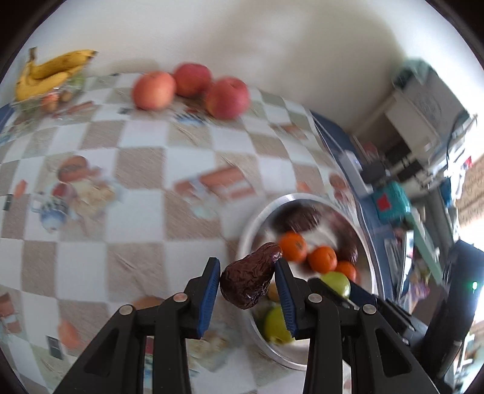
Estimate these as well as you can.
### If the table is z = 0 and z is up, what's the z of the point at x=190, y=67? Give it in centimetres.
4.9

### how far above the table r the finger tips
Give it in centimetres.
7.1

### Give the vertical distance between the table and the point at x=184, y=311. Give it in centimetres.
11.1

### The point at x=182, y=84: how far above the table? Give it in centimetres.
2.1

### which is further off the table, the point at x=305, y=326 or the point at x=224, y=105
point at x=305, y=326

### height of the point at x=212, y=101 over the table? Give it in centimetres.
2.4

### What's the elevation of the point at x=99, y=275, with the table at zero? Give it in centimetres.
0.0

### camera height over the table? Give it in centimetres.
19.5

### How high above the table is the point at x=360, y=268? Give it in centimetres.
1.7

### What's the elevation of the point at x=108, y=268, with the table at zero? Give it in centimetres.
0.0

